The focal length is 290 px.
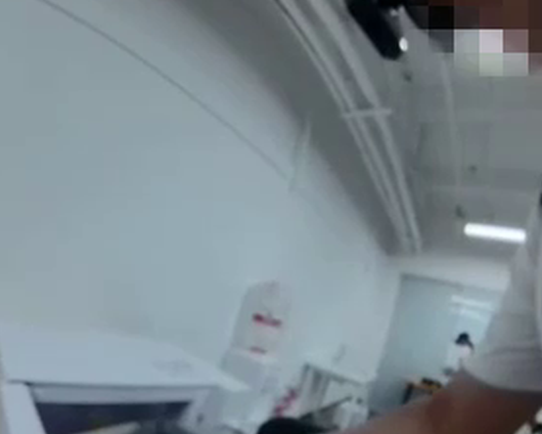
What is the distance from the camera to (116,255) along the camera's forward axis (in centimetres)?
111.3

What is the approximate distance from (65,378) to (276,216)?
6.606 ft

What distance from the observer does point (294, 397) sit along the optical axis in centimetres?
235.1

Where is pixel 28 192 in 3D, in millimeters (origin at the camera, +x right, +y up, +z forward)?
(-816, 127, 801)

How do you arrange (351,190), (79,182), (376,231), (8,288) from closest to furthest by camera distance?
(8,288) < (79,182) < (351,190) < (376,231)

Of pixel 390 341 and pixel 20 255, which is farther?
pixel 390 341

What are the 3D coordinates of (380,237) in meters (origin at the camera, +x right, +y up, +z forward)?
(1.689, -0.277, 4.796)

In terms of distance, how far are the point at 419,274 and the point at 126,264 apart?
5334mm

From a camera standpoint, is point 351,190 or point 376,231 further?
point 376,231

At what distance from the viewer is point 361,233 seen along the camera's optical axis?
392.9 cm

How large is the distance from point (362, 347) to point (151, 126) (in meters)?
4.350

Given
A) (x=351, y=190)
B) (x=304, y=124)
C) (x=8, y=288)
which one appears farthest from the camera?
(x=351, y=190)

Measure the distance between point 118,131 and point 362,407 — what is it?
12.962 feet

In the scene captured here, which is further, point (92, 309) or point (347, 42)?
point (347, 42)

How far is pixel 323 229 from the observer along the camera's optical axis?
297.3 centimetres

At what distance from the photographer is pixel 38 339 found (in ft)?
1.115

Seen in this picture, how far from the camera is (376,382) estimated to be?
15.493 ft

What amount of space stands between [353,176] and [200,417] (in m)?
3.492

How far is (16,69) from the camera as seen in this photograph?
0.768m

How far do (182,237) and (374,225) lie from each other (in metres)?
3.568

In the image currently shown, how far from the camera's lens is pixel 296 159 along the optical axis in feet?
8.207

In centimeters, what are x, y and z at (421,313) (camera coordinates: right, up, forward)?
(262.8, -149.8, 500.7)

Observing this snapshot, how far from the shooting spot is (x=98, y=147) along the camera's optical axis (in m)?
1.057
